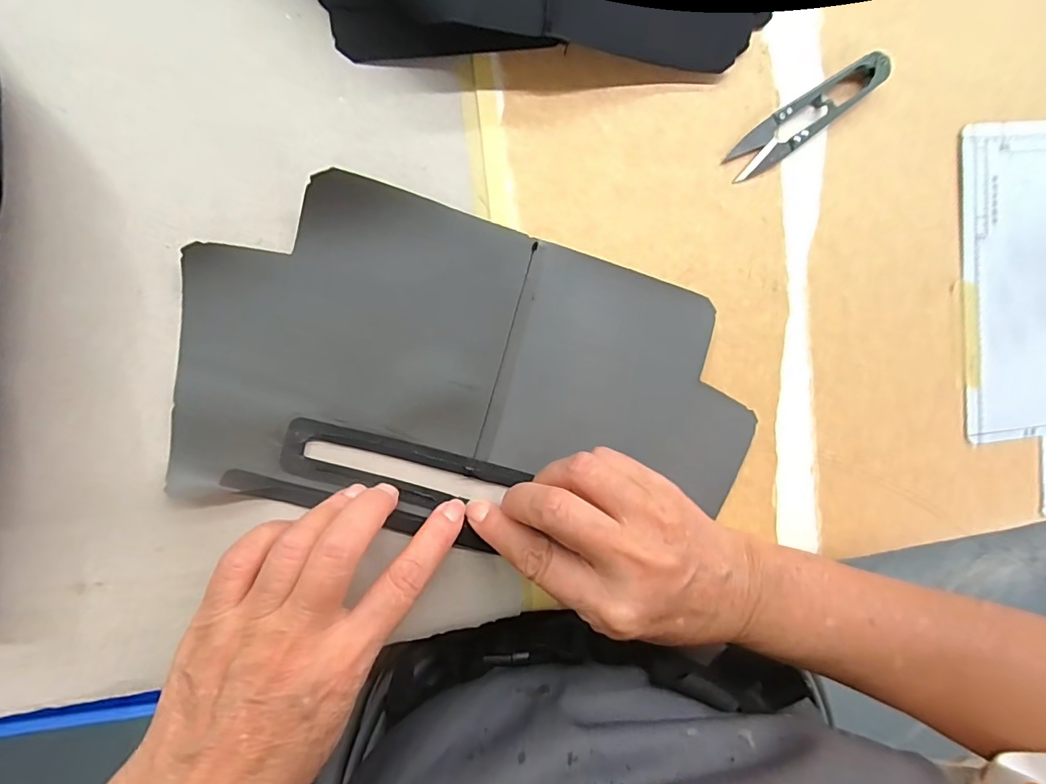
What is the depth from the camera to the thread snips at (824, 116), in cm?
27.3
